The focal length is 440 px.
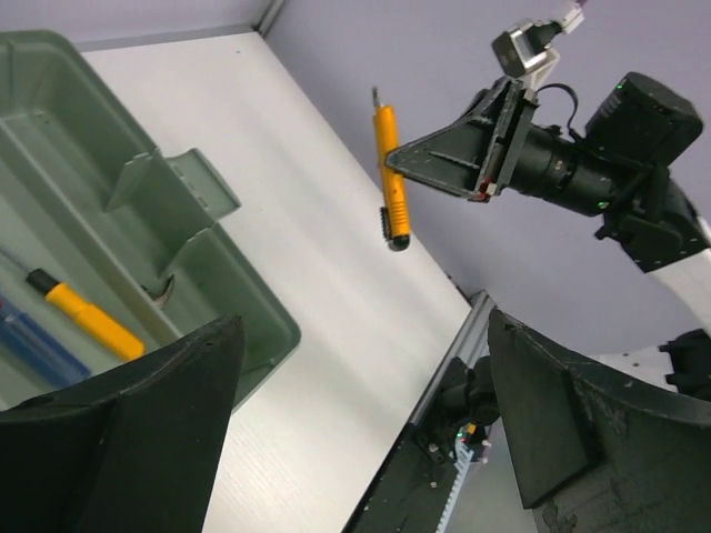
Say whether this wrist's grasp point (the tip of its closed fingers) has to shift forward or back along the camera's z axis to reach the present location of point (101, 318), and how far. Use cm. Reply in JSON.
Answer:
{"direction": "forward", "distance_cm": 18.7}

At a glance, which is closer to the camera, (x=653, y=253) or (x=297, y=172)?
(x=653, y=253)

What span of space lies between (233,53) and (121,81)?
23.8 cm

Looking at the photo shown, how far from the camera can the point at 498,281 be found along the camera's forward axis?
933 millimetres

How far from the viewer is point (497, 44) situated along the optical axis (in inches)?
14.82

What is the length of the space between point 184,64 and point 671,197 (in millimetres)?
692

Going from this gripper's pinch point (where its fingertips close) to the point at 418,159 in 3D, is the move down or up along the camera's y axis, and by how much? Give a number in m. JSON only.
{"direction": "up", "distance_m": 0.110}

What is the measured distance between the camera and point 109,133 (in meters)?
0.483

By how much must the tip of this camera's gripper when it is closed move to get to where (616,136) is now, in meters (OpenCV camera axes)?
(0.203, -0.124, 0.194)

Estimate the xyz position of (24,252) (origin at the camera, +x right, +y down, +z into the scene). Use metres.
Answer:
(-0.261, -0.011, 0.333)

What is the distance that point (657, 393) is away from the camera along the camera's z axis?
79 millimetres

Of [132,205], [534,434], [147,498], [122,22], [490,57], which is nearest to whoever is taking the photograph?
[147,498]

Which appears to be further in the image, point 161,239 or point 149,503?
point 161,239

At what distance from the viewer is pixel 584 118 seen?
71.0 cm

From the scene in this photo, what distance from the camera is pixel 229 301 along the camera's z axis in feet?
1.691

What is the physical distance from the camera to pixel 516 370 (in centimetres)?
11.8

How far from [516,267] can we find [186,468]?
0.876m

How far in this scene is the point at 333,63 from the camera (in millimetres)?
866

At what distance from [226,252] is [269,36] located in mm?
626

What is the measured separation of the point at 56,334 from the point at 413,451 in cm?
50.1

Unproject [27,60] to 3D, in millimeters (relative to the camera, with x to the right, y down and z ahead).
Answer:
(-349, -216, 448)

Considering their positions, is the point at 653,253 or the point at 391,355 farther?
the point at 391,355

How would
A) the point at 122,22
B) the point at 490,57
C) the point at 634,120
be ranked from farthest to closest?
the point at 490,57 > the point at 122,22 > the point at 634,120

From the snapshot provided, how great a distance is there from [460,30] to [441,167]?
489 mm

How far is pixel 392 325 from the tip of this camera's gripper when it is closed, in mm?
599

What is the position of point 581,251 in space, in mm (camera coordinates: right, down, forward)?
(416, -30, 815)

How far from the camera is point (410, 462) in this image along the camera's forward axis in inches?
24.96
